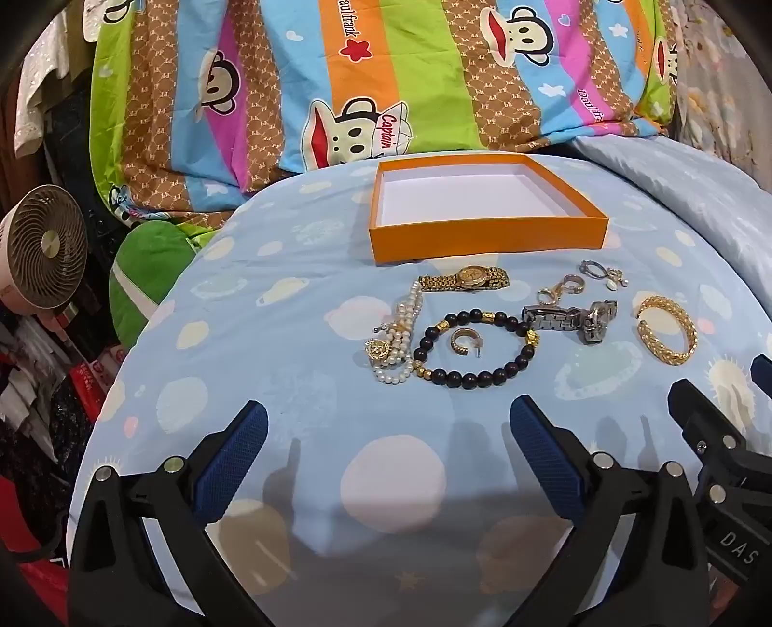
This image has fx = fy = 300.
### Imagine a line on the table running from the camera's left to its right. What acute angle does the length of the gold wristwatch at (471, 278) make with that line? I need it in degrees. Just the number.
12

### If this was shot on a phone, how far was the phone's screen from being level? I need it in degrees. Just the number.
46

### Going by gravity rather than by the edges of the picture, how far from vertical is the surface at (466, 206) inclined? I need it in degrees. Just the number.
89

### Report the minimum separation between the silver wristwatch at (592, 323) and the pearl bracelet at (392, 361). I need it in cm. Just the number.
6.2

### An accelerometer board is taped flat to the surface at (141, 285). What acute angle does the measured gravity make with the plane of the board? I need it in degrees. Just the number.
34

